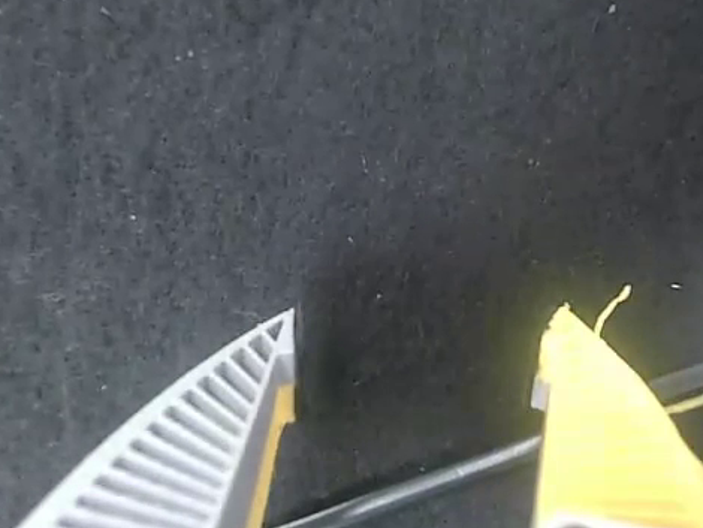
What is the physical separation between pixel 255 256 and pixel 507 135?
5.5 centimetres

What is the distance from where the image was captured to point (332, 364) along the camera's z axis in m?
0.137

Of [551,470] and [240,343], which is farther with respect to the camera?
[240,343]

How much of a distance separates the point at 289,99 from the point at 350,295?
0.040m

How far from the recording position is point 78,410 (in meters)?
0.138

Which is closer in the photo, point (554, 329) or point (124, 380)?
point (554, 329)

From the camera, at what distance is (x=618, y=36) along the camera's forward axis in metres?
0.131

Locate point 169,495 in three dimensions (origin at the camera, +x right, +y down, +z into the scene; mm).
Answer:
(-22, 28, 86)

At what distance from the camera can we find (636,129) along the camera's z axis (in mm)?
133

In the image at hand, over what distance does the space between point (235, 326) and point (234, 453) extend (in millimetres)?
46

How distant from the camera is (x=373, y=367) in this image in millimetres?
137

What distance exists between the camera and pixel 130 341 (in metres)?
0.136

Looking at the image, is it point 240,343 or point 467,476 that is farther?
point 467,476

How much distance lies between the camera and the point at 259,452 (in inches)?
3.93

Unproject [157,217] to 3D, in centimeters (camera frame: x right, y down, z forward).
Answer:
(-3.8, -0.9, 13.4)

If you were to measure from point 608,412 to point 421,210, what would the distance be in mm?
55

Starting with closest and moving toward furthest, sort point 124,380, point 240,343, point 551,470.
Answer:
point 551,470 < point 240,343 < point 124,380

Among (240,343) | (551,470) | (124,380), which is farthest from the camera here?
(124,380)

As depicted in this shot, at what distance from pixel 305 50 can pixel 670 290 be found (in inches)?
3.45

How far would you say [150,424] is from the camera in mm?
97

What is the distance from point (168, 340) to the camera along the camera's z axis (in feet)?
0.447

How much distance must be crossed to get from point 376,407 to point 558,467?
0.056 m

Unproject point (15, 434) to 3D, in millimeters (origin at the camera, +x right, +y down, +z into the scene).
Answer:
(-66, 34, 138)
